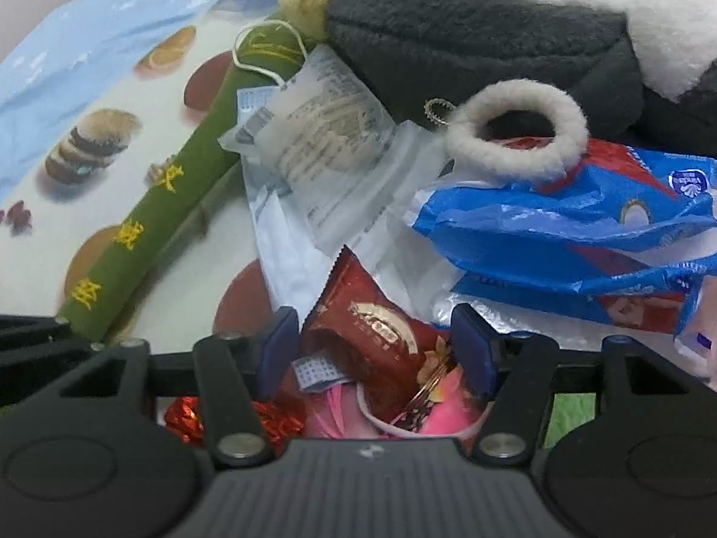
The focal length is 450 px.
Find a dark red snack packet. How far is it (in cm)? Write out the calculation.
Pixel: (377, 344)
Endpoints: (321, 297), (417, 379)
Size in pixels = √((417 - 321)² + (379 - 297)²) = 126 px
Physical size ≈ 4.6 cm
Depth = focal length × physical size / size in pixels = 450 × 4.6 / 126 = 16.4 cm
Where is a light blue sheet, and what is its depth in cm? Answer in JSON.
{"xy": [84, 47], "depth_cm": 44.7}
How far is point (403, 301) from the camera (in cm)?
19.7
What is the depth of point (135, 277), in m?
0.201
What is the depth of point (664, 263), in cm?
13.2
